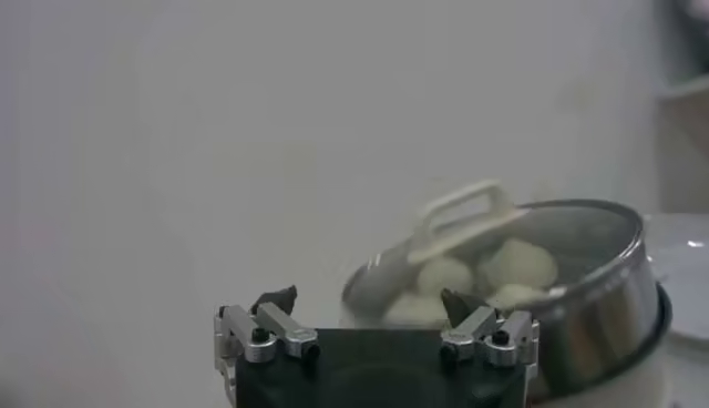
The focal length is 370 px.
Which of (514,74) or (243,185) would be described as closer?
(243,185)

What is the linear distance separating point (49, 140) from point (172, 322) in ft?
1.03

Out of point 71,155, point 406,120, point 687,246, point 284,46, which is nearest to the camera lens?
point 71,155

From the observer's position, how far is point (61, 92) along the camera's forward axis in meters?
0.51

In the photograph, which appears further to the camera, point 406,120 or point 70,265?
point 406,120

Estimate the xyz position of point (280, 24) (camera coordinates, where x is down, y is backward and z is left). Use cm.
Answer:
(-29.9, -58.9, 11.9)

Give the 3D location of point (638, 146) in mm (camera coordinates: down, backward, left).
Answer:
(-138, -792, -622)

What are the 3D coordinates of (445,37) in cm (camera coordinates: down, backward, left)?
(-32.3, -68.0, -17.1)

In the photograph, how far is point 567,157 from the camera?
75.5cm

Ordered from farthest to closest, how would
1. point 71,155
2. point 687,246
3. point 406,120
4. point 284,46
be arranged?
1. point 687,246
2. point 406,120
3. point 284,46
4. point 71,155

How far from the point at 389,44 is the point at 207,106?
1.098 ft

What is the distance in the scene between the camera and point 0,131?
0.49 metres

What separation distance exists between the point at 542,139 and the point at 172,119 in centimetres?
68.4

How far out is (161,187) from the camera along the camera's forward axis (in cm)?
55.1

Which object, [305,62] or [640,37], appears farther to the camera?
[640,37]

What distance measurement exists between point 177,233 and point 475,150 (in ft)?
1.82

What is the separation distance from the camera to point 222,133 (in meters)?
0.57

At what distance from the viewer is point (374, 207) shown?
65.8 centimetres

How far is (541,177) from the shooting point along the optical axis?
2.446 feet

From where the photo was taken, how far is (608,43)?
0.76m

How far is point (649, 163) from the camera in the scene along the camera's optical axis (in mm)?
801

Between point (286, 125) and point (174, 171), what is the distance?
18.6 cm

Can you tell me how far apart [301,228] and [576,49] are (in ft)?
2.18
